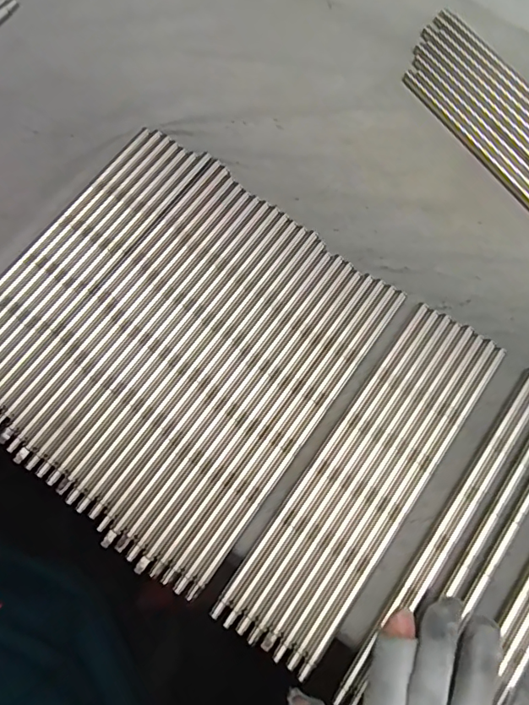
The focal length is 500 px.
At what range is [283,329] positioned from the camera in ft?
1.038

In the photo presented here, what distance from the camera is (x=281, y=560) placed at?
0.271 metres

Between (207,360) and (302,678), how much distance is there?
18.3 cm

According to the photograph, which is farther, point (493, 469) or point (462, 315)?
point (462, 315)

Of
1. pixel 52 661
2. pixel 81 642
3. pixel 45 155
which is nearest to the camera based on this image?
pixel 52 661

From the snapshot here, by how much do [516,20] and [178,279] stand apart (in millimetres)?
357

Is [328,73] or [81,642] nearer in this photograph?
[81,642]

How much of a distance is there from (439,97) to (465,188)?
3.27 inches

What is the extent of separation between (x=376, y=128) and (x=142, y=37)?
0.630 ft

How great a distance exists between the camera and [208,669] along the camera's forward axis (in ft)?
1.562

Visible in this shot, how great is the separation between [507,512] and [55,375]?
0.919 ft

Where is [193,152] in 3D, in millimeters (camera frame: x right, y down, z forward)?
(-50, -142, 359)

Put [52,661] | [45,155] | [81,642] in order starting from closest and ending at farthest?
1. [52,661]
2. [81,642]
3. [45,155]

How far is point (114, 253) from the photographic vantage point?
330 millimetres

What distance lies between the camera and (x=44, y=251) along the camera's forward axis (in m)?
0.328

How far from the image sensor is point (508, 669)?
0.257 metres

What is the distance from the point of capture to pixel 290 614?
262 mm

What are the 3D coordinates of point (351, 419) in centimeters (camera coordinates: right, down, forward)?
(5.3, 4.1, 29.9)

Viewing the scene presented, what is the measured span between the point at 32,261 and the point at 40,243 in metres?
0.014

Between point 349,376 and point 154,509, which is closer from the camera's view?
point 154,509

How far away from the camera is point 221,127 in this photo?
1.202ft

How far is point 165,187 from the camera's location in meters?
0.349

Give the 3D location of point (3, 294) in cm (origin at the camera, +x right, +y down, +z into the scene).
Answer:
(-16.7, -3.7, 31.6)
